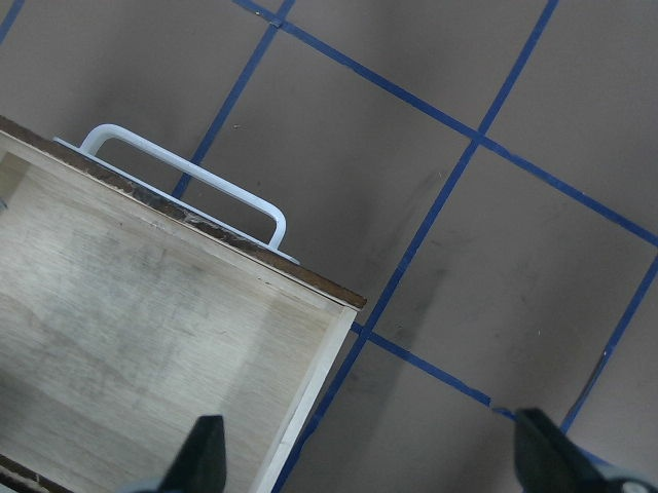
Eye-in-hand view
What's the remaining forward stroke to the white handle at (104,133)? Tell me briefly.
209 mm along the approach axis.
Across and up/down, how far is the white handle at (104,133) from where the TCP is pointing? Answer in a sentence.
Go 184 mm left and 123 mm up.
